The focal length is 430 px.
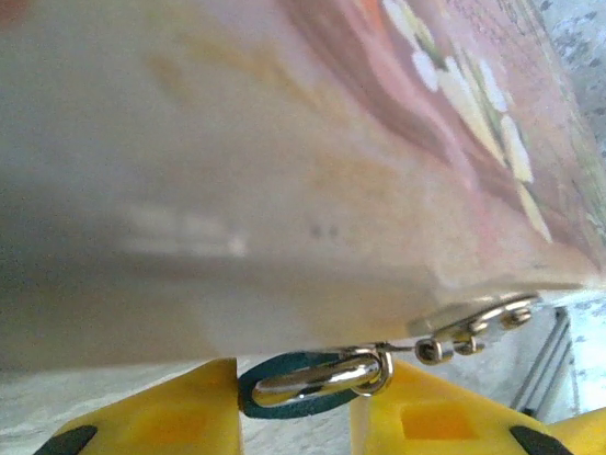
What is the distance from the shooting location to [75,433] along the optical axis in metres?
0.061

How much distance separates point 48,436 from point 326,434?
139 mm

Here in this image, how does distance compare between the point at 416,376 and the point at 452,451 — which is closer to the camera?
the point at 452,451

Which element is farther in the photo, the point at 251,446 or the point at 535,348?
the point at 535,348

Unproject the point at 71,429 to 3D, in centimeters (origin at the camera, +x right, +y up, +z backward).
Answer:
(-3.4, -3.0, -6.2)

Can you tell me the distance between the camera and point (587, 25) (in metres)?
0.527

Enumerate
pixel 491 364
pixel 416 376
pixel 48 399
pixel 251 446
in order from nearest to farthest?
pixel 416 376, pixel 48 399, pixel 251 446, pixel 491 364

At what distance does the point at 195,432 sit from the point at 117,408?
0.047ft

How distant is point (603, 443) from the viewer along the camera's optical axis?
5.21 inches

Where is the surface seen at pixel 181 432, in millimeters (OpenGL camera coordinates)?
(-18, -31, -64)

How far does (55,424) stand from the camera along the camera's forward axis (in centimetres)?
13.2

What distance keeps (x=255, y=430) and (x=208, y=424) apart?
0.141 m

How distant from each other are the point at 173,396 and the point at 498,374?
41.4 cm

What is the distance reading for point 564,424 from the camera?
0.459 feet

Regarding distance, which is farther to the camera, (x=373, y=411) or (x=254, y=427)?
(x=254, y=427)

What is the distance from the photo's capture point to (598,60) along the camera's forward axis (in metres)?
0.529

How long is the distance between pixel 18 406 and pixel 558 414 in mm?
635

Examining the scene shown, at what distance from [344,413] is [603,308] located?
53.2 centimetres

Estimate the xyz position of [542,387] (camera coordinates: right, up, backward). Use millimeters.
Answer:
(286, -191, -516)

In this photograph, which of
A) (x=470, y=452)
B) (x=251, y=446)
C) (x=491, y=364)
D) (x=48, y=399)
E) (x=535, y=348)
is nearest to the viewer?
(x=470, y=452)

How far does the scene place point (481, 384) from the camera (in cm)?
38.2

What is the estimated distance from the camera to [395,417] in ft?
0.218

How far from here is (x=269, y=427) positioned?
0.648 feet
